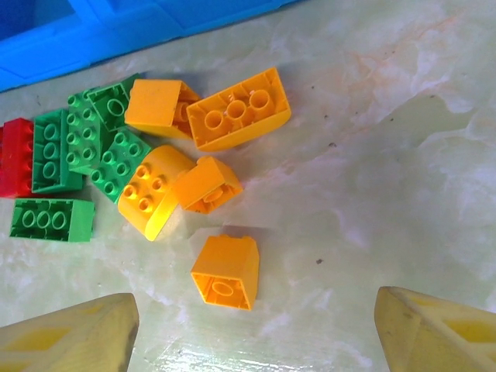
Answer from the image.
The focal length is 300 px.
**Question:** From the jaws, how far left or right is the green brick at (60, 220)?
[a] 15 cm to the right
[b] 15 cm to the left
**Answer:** [b]

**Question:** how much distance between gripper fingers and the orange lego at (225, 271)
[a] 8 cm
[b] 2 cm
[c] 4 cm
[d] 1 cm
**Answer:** [a]

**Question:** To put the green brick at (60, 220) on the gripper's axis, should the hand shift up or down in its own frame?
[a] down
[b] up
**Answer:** [a]

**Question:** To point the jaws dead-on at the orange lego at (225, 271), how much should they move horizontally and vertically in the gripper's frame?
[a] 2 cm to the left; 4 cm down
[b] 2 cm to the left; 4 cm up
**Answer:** [a]

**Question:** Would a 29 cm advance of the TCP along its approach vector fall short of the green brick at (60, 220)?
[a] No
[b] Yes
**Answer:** [a]

